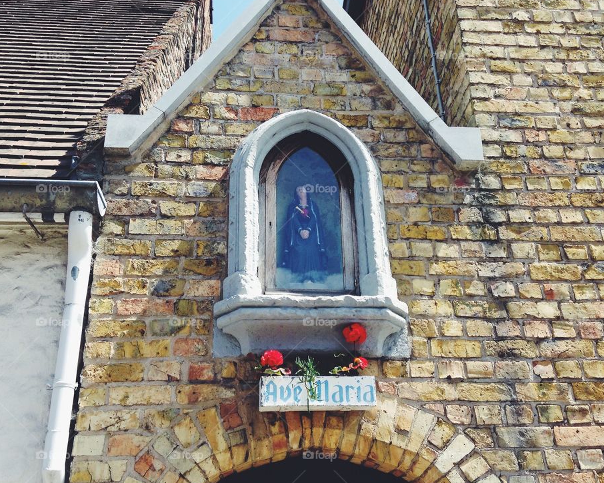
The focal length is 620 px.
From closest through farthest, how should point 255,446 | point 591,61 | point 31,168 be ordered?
point 255,446 → point 31,168 → point 591,61

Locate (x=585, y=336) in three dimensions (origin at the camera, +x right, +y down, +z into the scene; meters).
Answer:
(1.93, 0.65, 4.19)

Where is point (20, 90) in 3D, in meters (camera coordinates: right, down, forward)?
(-2.52, -1.36, 5.56)

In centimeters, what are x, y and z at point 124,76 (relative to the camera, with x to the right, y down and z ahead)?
(-174, -161, 606)

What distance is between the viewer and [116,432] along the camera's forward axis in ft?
12.0

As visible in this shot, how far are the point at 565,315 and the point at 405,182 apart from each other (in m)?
1.47

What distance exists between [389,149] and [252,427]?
2321 millimetres

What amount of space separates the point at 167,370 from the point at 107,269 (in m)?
0.81

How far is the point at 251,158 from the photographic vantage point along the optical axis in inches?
171

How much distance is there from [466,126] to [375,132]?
32.7 inches

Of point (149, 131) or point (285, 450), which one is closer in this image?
point (285, 450)

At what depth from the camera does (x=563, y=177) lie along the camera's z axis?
4.76 m

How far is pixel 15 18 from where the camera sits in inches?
305

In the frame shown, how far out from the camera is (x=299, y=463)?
13.4 feet

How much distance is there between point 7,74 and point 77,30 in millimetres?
1744

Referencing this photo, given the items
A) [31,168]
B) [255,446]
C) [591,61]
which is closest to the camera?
[255,446]

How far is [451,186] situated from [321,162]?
3.26 feet

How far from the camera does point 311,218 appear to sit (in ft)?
14.6

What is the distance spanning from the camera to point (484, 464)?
12.3 feet

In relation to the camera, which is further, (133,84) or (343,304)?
(133,84)

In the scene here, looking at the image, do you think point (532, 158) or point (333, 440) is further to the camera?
point (532, 158)

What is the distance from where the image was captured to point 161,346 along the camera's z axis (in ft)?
12.8

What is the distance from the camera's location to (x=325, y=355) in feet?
12.9
